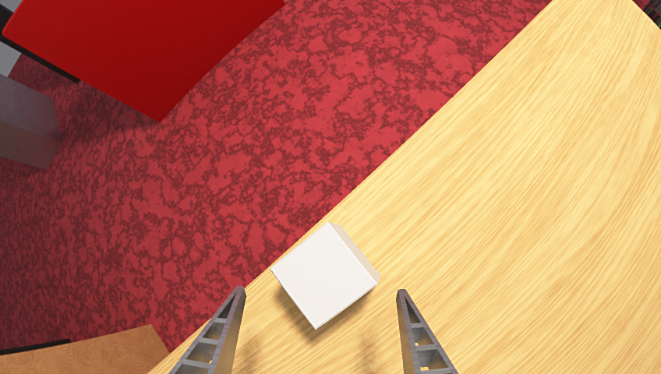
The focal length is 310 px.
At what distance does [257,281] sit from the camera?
207mm

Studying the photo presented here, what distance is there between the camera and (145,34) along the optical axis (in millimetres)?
972

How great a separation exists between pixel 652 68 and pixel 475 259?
0.871 feet

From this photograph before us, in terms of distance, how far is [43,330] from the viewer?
4.604ft

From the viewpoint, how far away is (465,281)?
180mm

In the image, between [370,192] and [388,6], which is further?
[388,6]

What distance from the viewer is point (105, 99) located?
60.90 inches

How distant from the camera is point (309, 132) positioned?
3.984ft

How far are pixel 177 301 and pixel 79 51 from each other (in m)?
1.106

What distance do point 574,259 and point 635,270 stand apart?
6.6 centimetres

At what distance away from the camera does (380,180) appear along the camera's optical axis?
202 millimetres

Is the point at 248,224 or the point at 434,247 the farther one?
the point at 248,224

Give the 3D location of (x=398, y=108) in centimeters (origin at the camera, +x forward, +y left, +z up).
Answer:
(115.8, -26.3, 30.2)

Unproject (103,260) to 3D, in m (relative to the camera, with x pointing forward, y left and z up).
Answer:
(1.341, 1.224, -0.397)

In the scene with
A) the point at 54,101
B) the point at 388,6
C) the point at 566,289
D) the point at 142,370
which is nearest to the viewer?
the point at 566,289

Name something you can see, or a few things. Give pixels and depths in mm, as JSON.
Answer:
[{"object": "cube", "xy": [325, 274], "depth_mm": 157}]

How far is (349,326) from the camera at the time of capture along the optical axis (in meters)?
0.190

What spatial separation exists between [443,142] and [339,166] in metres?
0.970
